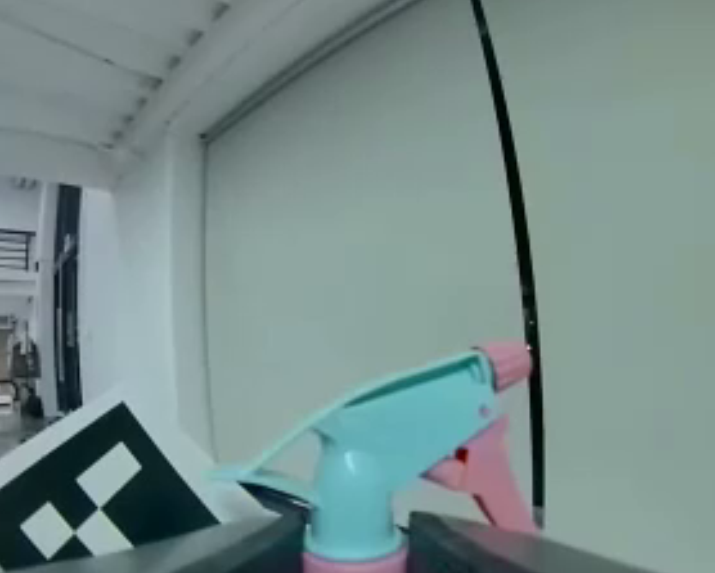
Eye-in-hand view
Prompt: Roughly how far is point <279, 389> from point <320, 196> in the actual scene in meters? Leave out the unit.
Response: 0.88

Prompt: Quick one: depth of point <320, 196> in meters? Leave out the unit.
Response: 1.64

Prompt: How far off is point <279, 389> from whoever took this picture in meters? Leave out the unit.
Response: 1.72

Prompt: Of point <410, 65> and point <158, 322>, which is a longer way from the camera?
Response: point <158, 322>

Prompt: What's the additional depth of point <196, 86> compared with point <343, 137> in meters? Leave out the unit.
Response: 0.37

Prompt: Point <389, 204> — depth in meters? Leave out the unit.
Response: 1.41

